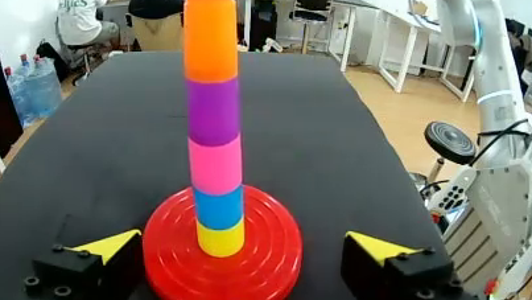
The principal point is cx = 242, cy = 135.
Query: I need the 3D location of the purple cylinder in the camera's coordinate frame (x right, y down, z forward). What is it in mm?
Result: (-18, -19, 168)
